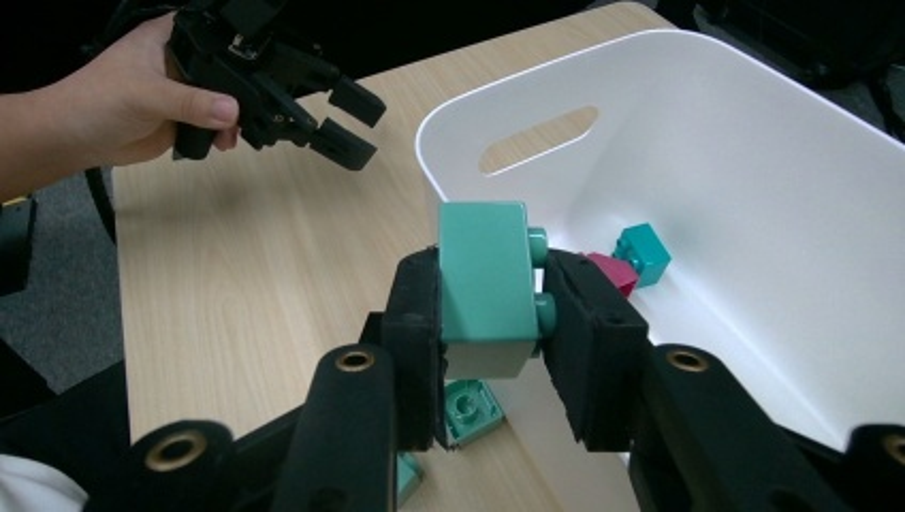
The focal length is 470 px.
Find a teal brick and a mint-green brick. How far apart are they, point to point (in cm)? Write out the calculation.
Teal brick: pixel (643, 254), depth: about 29.7 cm
Mint-green brick: pixel (485, 282), depth: about 9.6 cm
Difference across the image: about 11.6 cm
Depth difference = 29.7 - 9.6 = 20.1 cm
Distance = sqrt(difference across the image^2 + depth difference^2) = sqrt(11.6^2 + 20.1^2) = 23.2 cm
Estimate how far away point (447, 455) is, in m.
0.269
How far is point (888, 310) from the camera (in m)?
0.221
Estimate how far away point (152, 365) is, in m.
0.306
